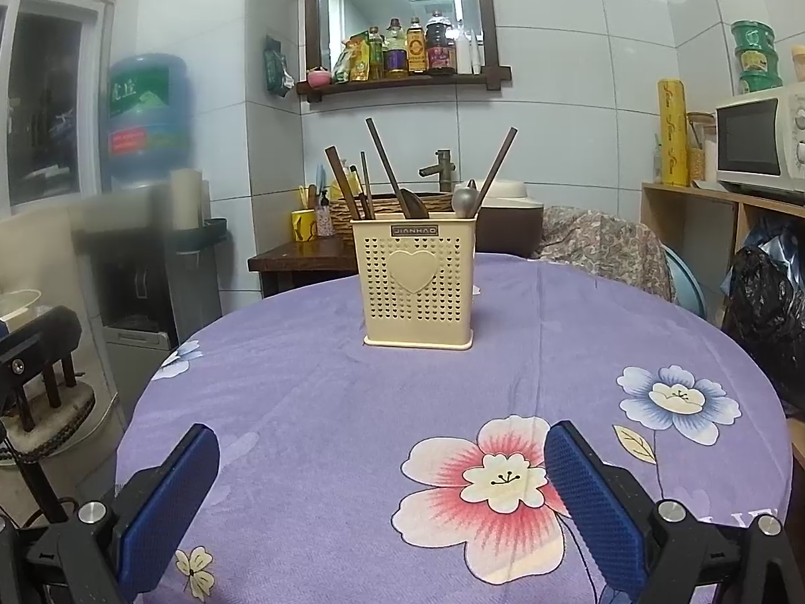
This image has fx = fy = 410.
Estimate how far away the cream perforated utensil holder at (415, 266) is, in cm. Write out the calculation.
Physical size: about 13.1 cm
Edges: (360, 281), (472, 281)
Apparent size = 472 - 360 = 112 px
Depth = focal length * physical size / apparent size = 410 * 13.1 / 112 = 48.0 cm
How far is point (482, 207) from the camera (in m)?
0.932
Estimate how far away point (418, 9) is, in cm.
120.6
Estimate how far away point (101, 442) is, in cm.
105.1
